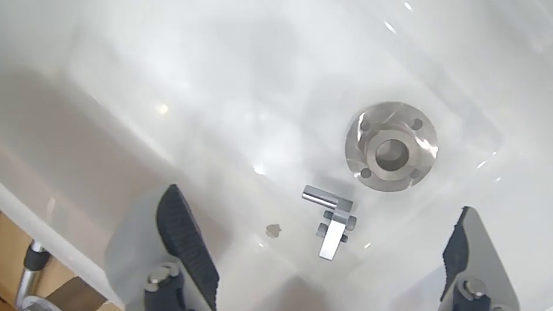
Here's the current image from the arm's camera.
To bring the round silver metal flange to the horizontal middle of the image, push it to the left.
Toward the small silver metal bracket, the round silver metal flange must move in the image in this vertical direction: down.
